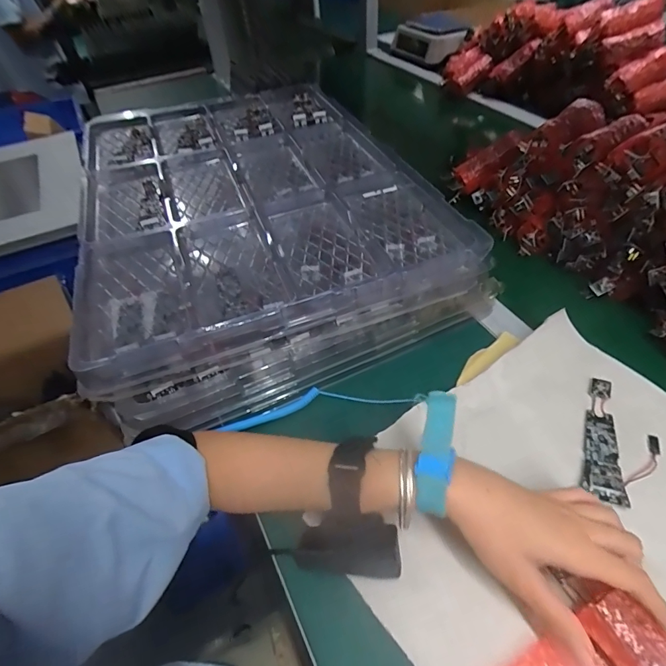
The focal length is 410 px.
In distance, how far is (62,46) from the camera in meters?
1.705

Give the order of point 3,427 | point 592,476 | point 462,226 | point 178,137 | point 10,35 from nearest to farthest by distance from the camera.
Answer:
point 592,476, point 462,226, point 3,427, point 178,137, point 10,35

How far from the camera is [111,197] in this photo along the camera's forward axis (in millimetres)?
555

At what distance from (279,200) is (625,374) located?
419 mm

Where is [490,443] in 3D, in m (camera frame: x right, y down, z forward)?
(0.146, 0.103, 0.380)

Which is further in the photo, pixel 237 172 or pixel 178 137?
pixel 178 137

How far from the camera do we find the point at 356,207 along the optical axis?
1.619ft

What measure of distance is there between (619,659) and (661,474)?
0.155 metres

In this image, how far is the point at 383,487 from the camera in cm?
28.4

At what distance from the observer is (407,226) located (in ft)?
1.524

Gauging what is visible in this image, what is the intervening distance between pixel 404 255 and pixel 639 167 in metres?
0.240

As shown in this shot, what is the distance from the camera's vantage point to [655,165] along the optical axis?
1.308ft

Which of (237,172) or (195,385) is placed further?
(237,172)

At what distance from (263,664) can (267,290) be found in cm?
41.3

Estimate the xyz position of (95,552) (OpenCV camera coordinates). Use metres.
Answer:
(-0.134, 0.124, 0.232)

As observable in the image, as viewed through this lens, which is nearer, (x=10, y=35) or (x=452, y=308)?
(x=452, y=308)

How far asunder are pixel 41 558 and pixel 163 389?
176mm

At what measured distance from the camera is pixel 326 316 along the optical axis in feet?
1.242

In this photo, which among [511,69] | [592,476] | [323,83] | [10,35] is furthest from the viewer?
[10,35]

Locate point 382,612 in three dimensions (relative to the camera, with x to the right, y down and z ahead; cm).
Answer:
(3.5, 19.3, 28.4)

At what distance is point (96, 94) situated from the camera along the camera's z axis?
105.6 centimetres

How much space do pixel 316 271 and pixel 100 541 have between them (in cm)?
29.3

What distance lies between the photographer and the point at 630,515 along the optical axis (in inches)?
12.50
